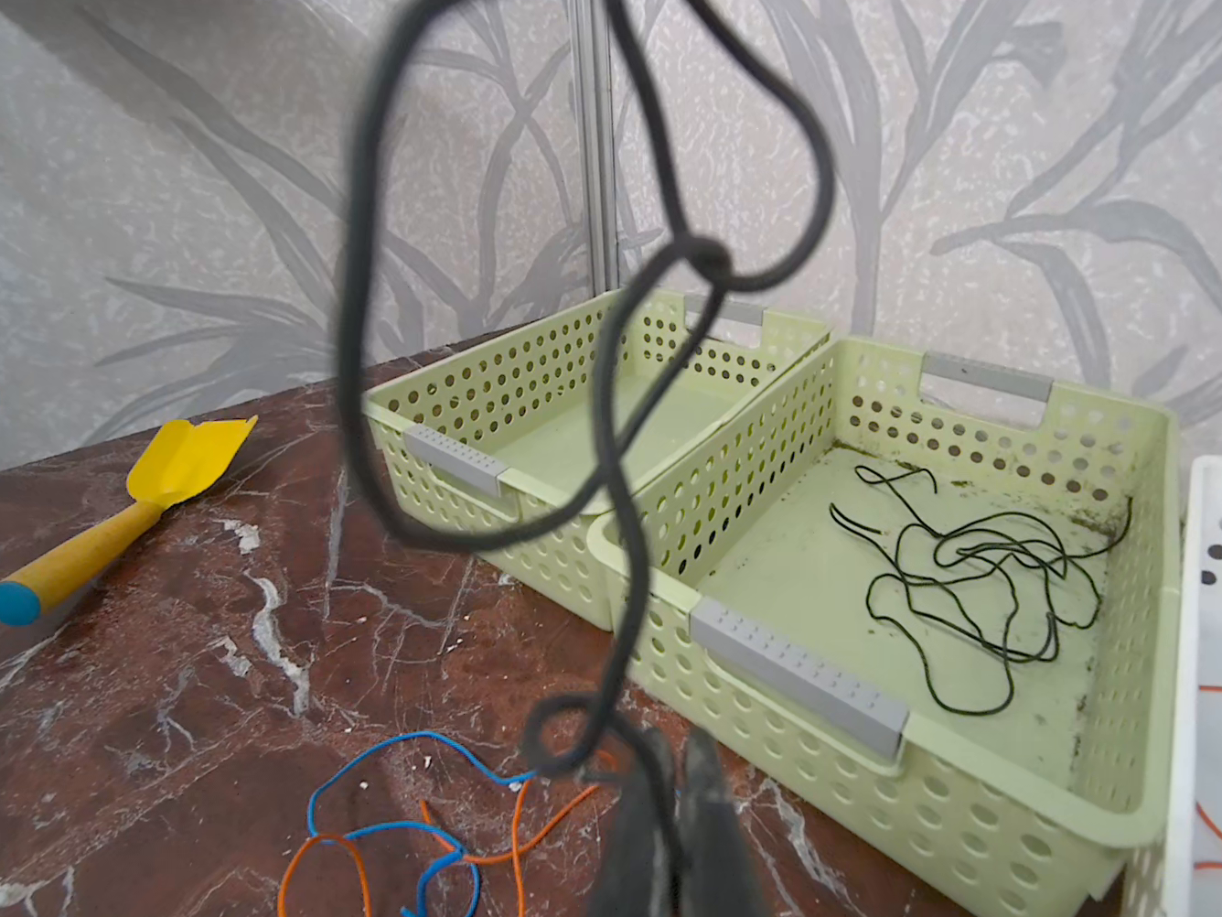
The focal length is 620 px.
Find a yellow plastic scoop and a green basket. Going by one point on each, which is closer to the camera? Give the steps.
Yellow plastic scoop: at (186, 460), depth ≈ 46.5 cm
Green basket: at (1014, 803), depth ≈ 18.2 cm
Compare the depths: 18.2 < 46.5
Closer to the camera: green basket
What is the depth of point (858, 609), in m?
0.342
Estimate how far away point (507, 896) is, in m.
0.227
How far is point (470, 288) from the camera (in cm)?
75.7
